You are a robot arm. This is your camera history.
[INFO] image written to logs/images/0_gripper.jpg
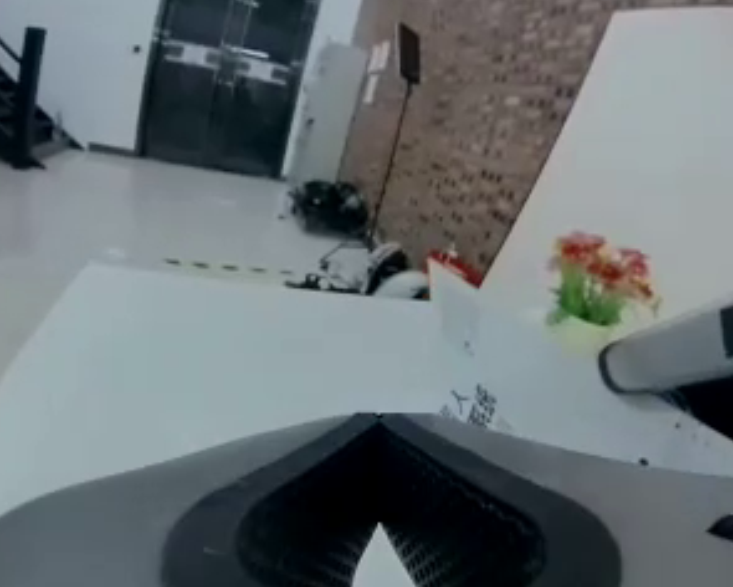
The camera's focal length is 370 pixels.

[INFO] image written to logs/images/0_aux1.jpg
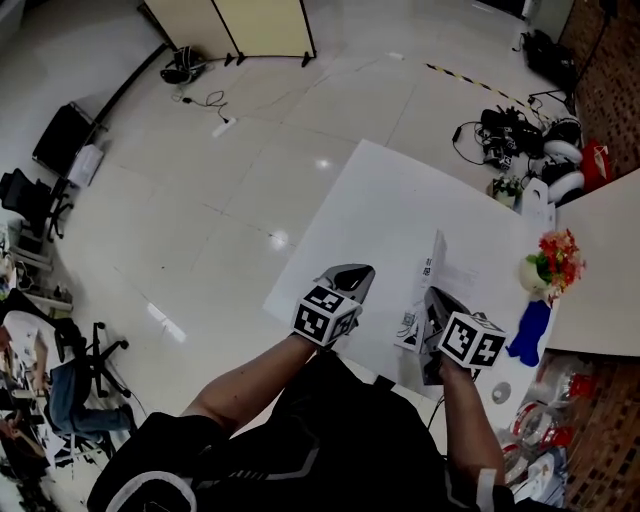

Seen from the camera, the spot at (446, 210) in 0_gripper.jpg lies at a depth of 7.5 ft.
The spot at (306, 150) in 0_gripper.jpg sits 13.2 ft from the camera.
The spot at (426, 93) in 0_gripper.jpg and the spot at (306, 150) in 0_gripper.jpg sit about 6.1 ft from each other.
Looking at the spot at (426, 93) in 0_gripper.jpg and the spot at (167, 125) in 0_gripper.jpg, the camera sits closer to the spot at (426, 93) in 0_gripper.jpg.
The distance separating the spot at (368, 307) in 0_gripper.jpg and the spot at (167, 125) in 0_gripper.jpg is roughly 16.2 ft.
